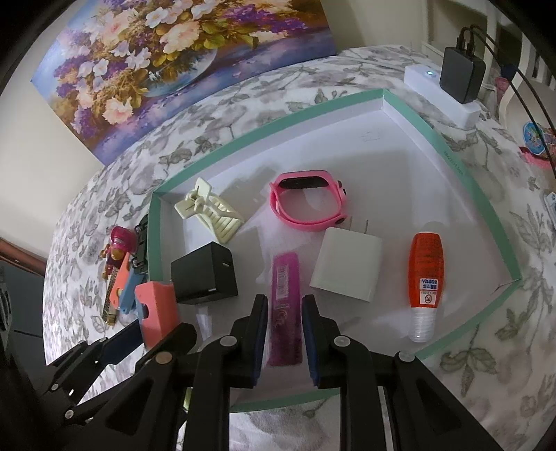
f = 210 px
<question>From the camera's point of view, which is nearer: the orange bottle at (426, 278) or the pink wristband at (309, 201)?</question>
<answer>the orange bottle</answer>
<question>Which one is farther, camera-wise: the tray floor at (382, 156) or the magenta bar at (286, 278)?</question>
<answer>the tray floor</answer>
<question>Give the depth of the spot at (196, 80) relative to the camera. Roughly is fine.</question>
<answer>28 centimetres</answer>
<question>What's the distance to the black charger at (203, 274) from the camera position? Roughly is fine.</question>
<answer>15 centimetres</answer>
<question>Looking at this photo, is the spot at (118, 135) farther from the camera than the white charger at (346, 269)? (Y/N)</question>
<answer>Y</answer>
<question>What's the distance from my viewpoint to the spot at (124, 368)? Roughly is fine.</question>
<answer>19 centimetres</answer>
